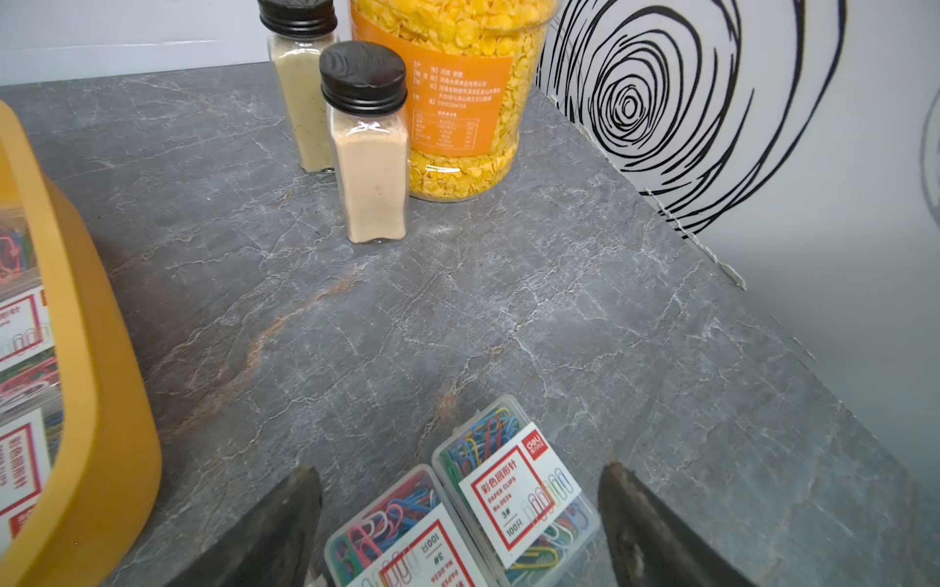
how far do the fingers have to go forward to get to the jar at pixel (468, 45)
0.153 metres.
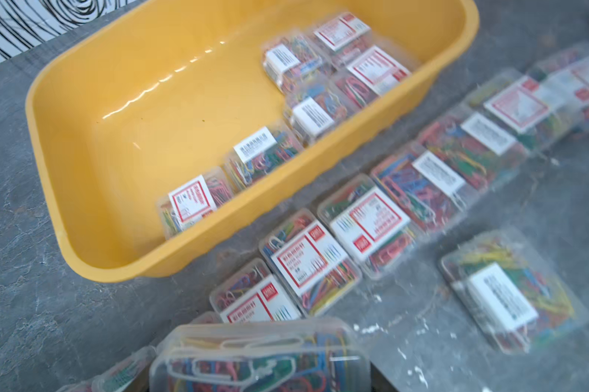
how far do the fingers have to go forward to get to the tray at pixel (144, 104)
0.267 metres.
